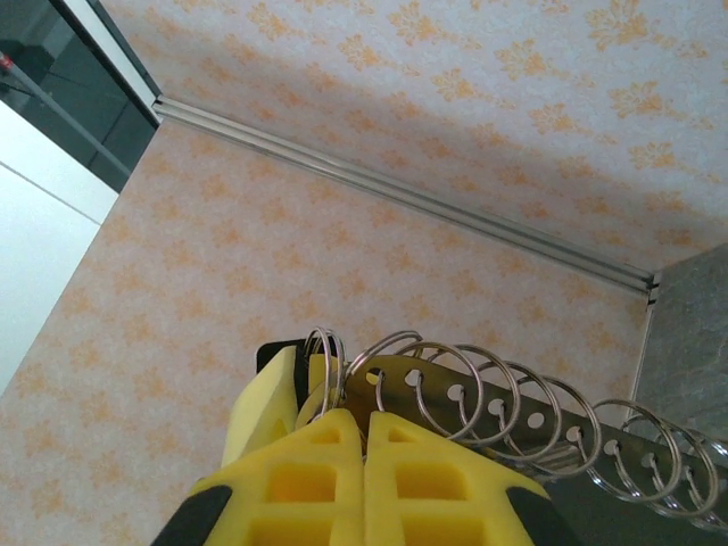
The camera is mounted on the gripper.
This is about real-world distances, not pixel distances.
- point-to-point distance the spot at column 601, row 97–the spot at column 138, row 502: 84.3 centimeters
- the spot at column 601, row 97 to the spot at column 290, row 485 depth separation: 39.3 centimeters
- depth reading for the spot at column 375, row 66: 55.4 centimeters
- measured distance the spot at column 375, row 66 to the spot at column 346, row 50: 4.1 centimeters
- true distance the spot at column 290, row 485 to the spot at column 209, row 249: 77.4 centimeters
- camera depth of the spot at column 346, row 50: 54.8 centimeters
